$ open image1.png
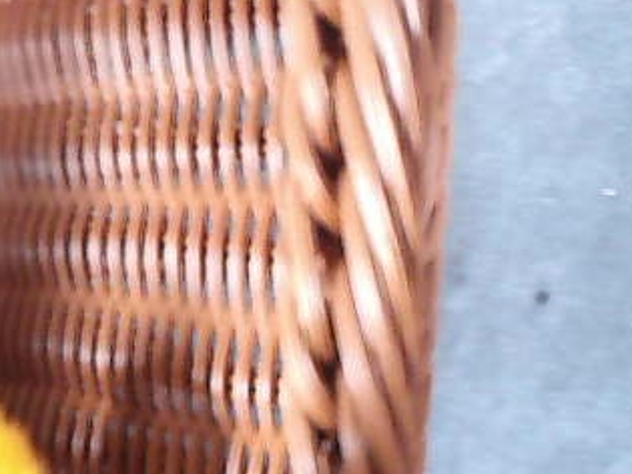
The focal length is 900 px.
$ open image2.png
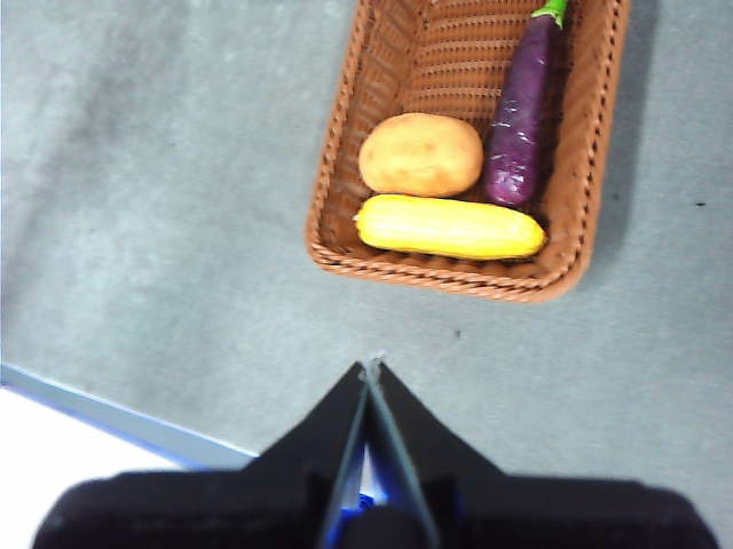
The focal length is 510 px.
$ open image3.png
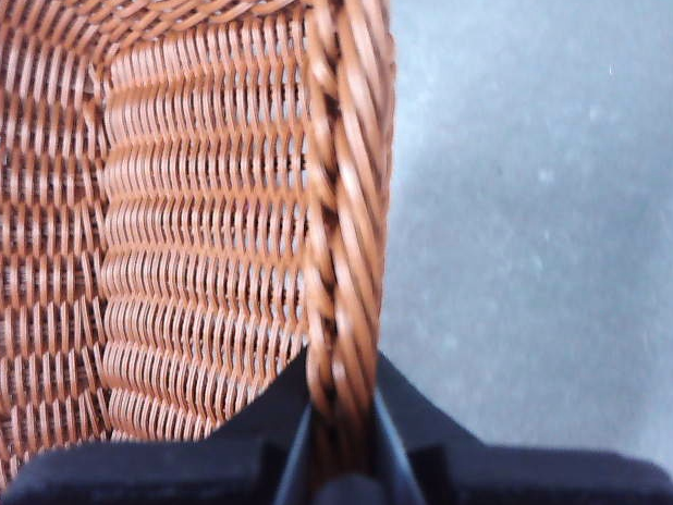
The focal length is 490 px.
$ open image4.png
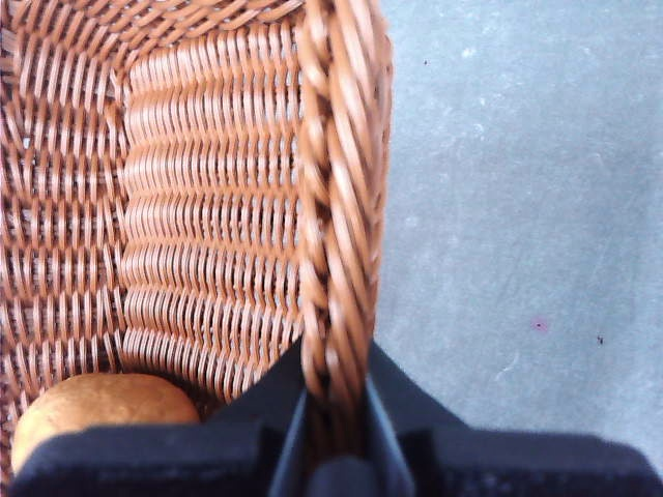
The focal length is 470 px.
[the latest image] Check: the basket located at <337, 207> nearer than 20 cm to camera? yes
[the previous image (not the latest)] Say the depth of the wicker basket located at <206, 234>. 19.3 cm
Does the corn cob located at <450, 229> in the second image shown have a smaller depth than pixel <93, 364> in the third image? no
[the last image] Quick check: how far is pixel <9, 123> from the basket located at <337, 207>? 18.0 cm
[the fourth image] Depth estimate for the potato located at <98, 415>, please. 16.8 cm
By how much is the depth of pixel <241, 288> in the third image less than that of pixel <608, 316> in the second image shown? 17.2 cm
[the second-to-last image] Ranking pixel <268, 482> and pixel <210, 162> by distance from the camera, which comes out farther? pixel <210, 162>
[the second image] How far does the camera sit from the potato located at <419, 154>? 34.8 cm
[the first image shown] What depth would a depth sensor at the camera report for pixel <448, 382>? 24.5 cm
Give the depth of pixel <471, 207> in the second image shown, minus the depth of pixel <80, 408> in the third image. 12.3 cm
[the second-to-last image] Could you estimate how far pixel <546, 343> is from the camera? 38.7 cm
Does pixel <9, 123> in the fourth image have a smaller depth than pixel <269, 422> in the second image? yes
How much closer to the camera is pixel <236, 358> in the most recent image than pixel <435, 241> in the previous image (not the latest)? 26.4 cm
